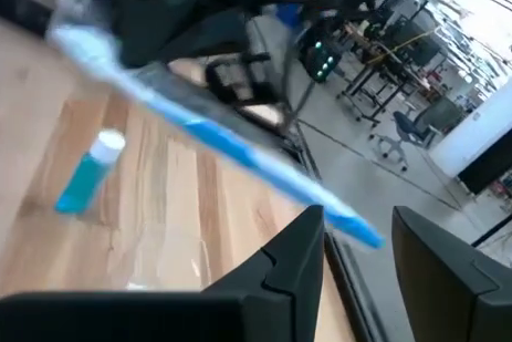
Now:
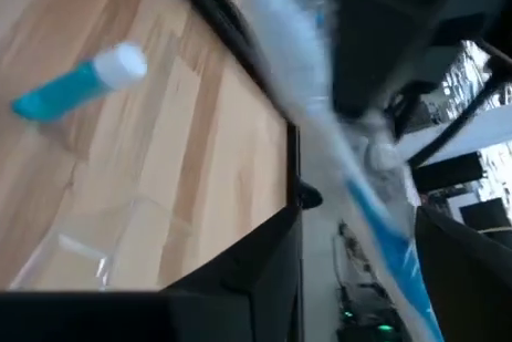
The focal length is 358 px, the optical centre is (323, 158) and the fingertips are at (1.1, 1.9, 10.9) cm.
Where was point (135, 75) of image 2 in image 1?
[118, 148]
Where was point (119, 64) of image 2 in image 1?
[104, 144]
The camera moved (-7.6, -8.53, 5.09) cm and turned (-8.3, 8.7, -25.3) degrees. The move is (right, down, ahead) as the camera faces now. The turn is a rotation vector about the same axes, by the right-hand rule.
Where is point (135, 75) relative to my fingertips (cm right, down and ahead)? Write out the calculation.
Match in image 1: (118, 148)
Lens distortion: small
Corrected for the turn = (118, 148) rotated by (8.3, -8.7, 25.3) degrees = (72, -20)
Disparity in y = -20 - 75 = -95 px
Pixels from centre = -20 - 158 = -178 px
Depth = (focal length * move down - pixels from centre * move ahead) / disparity = (358 * (-8.53) - (-178) * 5.09) / (-95) = (-3053.74 - (-906.02)) / (-95) = -2147.72 / (-95) = 22.6 cm
Right of the camera = (x - centre x) * depth / focal length = (135 - 323) * 22.6 / 358 = -11.9 cm
Down from the camera = (y - centre y) * depth / focal length = (75 - 158) * 22.6 / 358 = -5.2 cm
Offset = (right, down, depth) - fingertips = (-11.9, -5.2, 22.6) - (1.1, 1.9, 10.9) = (-13.0, -7.1, 11.7) cm
Between the fingers? no
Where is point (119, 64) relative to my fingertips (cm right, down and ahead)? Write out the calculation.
Match in image 1: (104, 144)
Lens distortion: small
Corrected for the turn = (104, 144) rotated by (8.3, -8.7, 25.3) degrees = (57, -32)
Disparity in y = -32 - 64 = -96 px
Pixels from centre = -32 - 158 = -190 px
Depth = (focal length * move down - pixels from centre * move ahead) / disparity = (358 * (-8.53) - (-190) * 5.09) / (-96) = (-3053.74 - (-967.1)) / (-96) = -2086.64 / (-96) = 21.7 cm
Right of the camera = (x - centre x) * depth / focal length = (119 - 323) * 21.7 / 358 = -12.4 cm
Down from the camera = (y - centre y) * depth / focal length = (64 - 158) * 21.7 / 358 = -5.7 cm
Offset = (right, down, depth) - fingertips = (-12.4, -5.7, 21.7) - (1.1, 1.9, 10.9) = (-13.5, -7.6, 10.8) cm
Between the fingers? no
